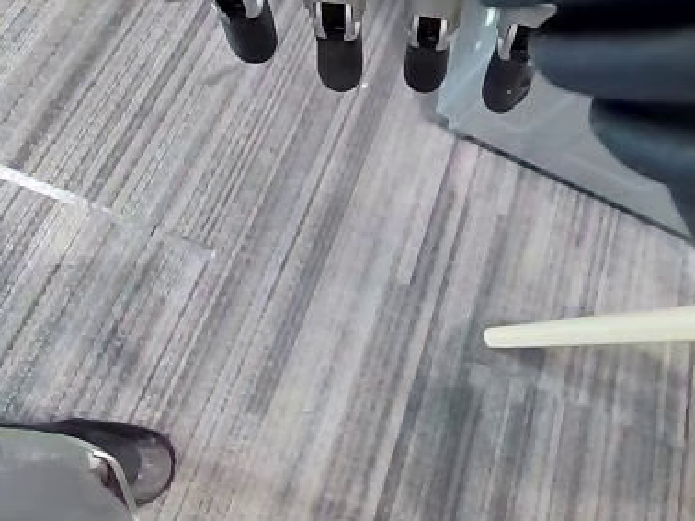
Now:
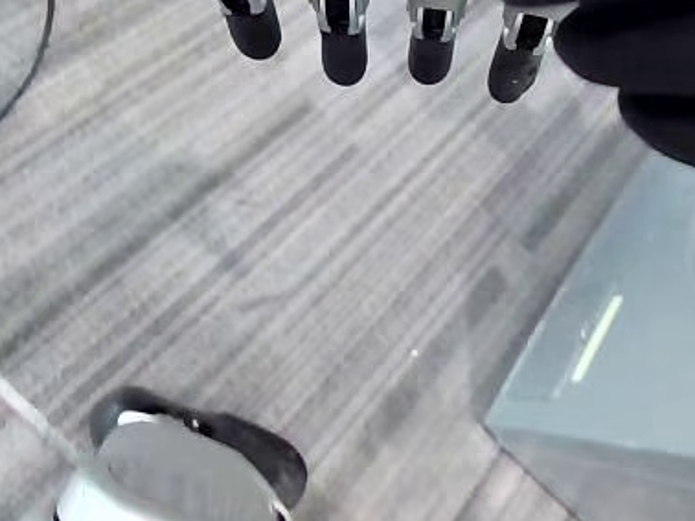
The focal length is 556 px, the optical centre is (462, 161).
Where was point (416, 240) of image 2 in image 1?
hidden
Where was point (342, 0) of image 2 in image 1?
on the gripper
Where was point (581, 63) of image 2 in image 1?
on the gripper
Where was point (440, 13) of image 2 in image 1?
on the gripper
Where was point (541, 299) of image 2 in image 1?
hidden
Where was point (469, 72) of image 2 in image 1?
out of view
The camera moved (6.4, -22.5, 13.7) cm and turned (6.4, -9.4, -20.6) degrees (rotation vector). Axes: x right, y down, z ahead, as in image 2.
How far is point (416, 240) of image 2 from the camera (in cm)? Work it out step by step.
In image 1: hidden, so can't triangulate
Depth ≈ 58.5 cm
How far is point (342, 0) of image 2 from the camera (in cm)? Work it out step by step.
In image 1: it moves with the camera, so can't triangulate
Depth ≈ 16.1 cm
